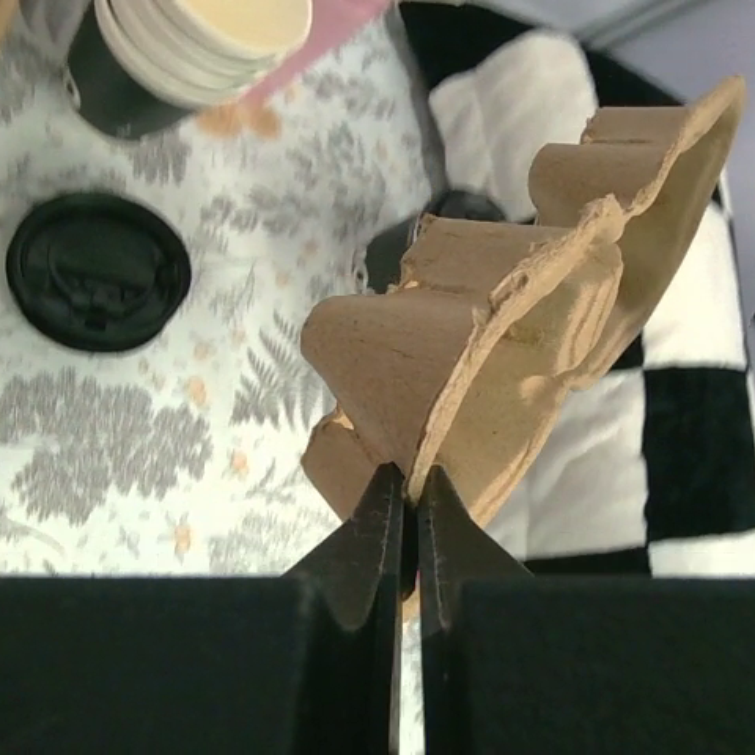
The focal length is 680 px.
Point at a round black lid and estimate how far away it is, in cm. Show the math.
Location: (96, 252)
Opposite edges: (61, 342), (131, 201)
Size in the image = √((131 - 61)² + (342 - 201)²) = 157 px
Physical size ≈ 9.1 cm
Depth = focal length · physical size / size in the image = 680 · 9.1 / 157 = 39.4 cm
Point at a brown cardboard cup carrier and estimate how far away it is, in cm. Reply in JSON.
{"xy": [453, 357], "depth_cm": 12.6}
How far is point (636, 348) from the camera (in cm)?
55.8
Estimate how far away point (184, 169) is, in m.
0.47
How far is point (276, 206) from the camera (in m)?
0.52
